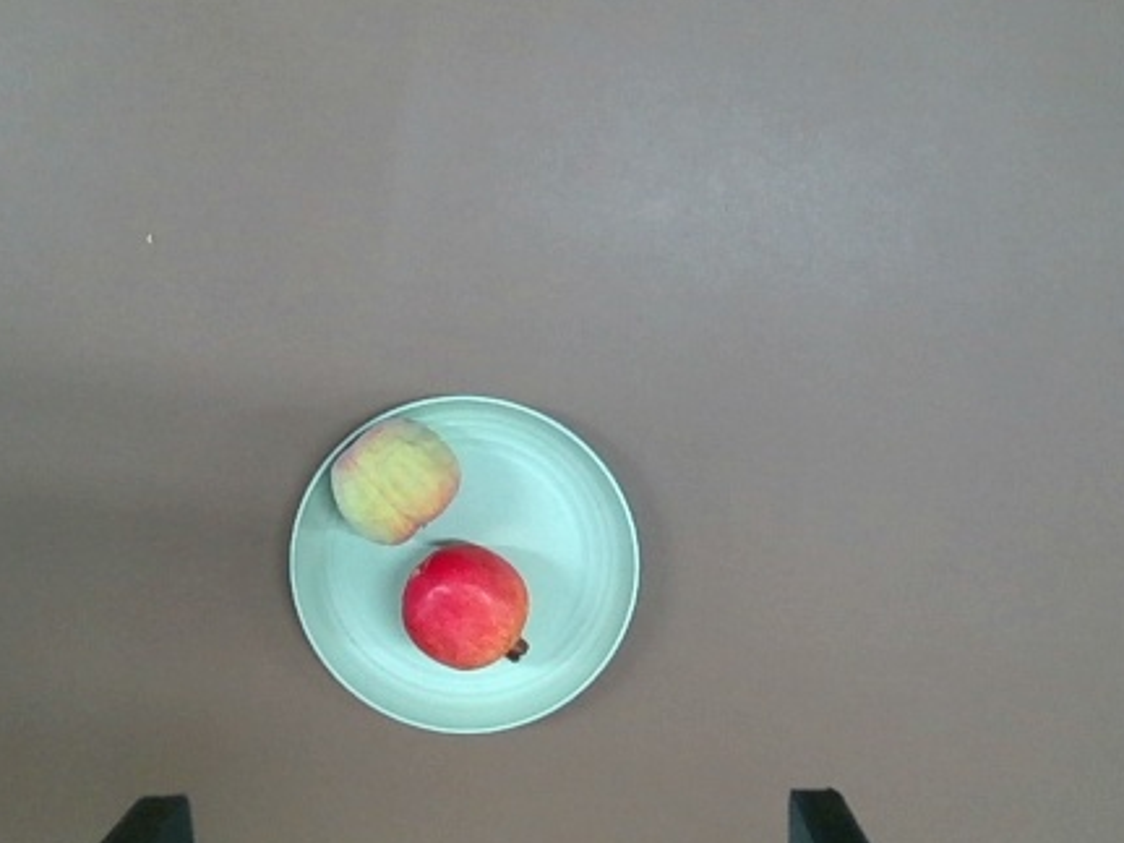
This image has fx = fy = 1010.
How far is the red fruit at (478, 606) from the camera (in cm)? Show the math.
Physical span ≈ 7.6 cm
Edges: (402, 606), (528, 606)
Span in pixels = 528 - 402 = 126 px
Depth = focal length · physical span / span in pixels = 1010 · 7.6 / 126 = 60.9 cm
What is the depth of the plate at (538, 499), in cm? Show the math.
Physical span ≈ 22.5 cm
Edges: (290, 565), (637, 565)
Span in pixels = 637 - 290 = 347 px
Depth = focal length · physical span / span in pixels = 1010 · 22.5 / 347 = 65.5 cm
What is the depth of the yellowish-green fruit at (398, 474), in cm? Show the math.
Physical span ≈ 7.5 cm
Edges: (349, 524), (437, 436)
Span in pixels = √((437 - 349)² + (524 - 436)²) = 124 px
Depth = focal length · physical span / span in pixels = 1010 · 7.5 / 124 = 61.1 cm
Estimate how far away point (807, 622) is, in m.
0.69
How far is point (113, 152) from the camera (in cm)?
63.0
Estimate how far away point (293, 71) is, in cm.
62.4
